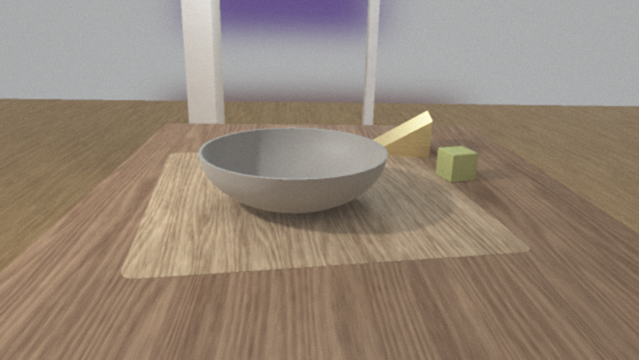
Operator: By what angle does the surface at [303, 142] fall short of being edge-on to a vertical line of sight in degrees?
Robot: 25
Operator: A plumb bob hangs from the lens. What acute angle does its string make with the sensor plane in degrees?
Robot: 19
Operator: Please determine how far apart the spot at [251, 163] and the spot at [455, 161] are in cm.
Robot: 24.7
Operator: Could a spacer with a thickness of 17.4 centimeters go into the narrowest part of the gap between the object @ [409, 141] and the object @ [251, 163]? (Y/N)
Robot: N
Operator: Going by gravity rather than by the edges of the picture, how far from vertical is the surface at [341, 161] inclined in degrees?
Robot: 44
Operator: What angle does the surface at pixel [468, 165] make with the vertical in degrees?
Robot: 0
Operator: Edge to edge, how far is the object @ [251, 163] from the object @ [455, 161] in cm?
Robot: 10.0
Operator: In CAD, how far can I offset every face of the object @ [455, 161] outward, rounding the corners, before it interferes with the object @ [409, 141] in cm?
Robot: 6.8
